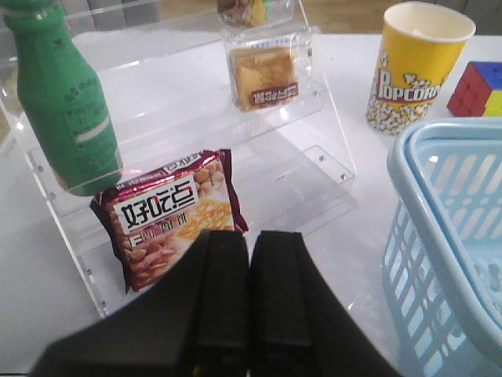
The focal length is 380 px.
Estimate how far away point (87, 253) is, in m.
0.456
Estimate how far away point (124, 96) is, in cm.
68.7
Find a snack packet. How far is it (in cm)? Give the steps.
Location: (152, 215)
Edges: (112, 243), (233, 191)
Apparent size = √((233 - 112)² + (243 - 191)²) = 132 px
Real size ≈ 13.4 cm
Depth = focal length × real size / apparent size = 380 × 13.4 / 132 = 38.6 cm
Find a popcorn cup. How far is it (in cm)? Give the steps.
Location: (405, 84)
Edges: (380, 48), (441, 84)
Apparent size = √((441 - 380)² + (84 - 48)²) = 71 px
Real size ≈ 10.1 cm
Depth = focal length × real size / apparent size = 380 × 10.1 / 71 = 54.1 cm
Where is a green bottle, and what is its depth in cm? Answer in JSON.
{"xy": [60, 92], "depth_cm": 30.5}
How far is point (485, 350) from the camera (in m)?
0.222
